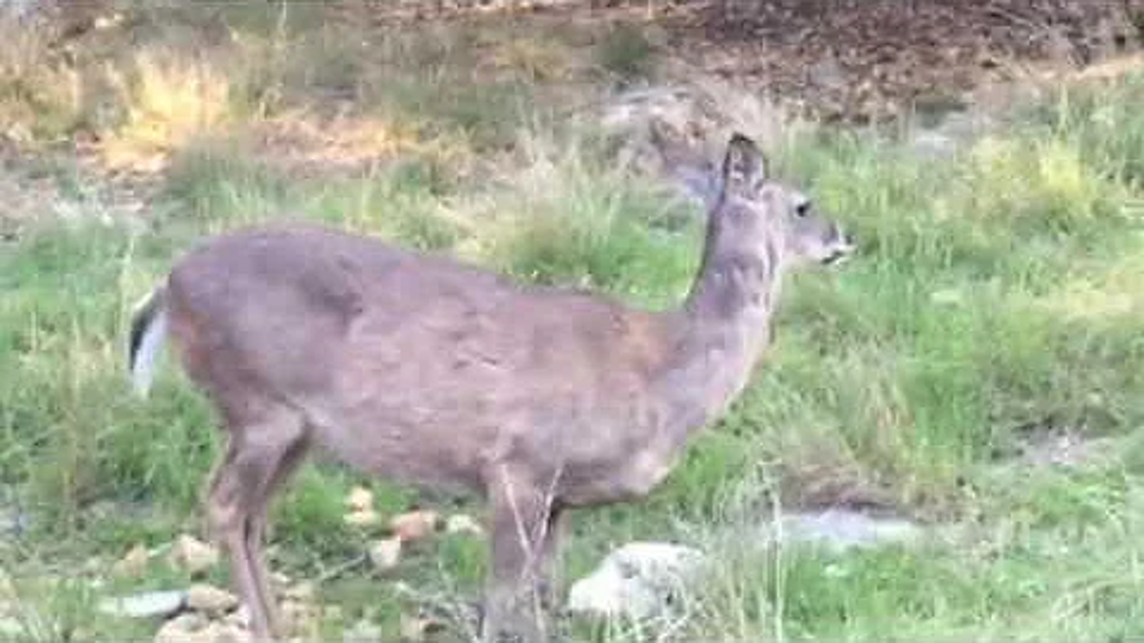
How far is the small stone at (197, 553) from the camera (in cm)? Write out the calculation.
Edges: (173, 543), (216, 562)
Physical span ≈ 11.4 cm
Apparent span = √((216 − 173)² + (562 − 543)²) = 47 px
Focal length ≈ 2780 px
Distance = focal length × physical span / apparent span = 2780 × 11.4 / 47 = 674.3 cm
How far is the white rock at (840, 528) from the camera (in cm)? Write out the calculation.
Edges: (761, 526), (922, 532)
Physical span ≈ 39.4 cm
Apparent span = √((922 − 761)² + (532 − 526)²) = 161 px
Distance = focal length × physical span / apparent span = 2780 × 39.4 / 161 = 680.3 cm
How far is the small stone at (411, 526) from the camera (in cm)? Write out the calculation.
Edges: (389, 527), (439, 516)
Physical span ≈ 12.7 cm
Apparent span = √((439 − 389)² + (527 − 516)²) = 51 px
Distance = focal length × physical span / apparent span = 2780 × 12.7 / 51 = 692.3 cm
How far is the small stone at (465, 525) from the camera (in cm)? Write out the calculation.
Edges: (445, 526), (482, 527)
Physical span ≈ 9.3 cm
Apparent span = √((482 − 445)² + (527 − 526)²) = 37 px
Distance = focal length × physical span / apparent span = 2780 × 9.3 / 37 = 698.8 cm
